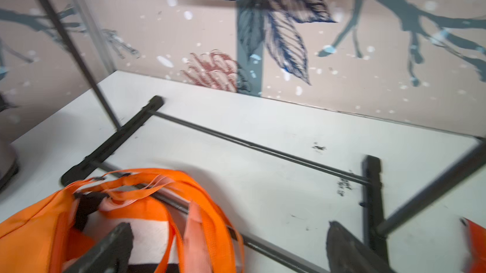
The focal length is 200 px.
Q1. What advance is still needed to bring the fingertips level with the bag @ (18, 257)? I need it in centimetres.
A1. 6.4

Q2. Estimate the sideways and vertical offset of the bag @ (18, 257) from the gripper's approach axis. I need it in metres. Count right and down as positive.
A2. [-0.229, 0.133]

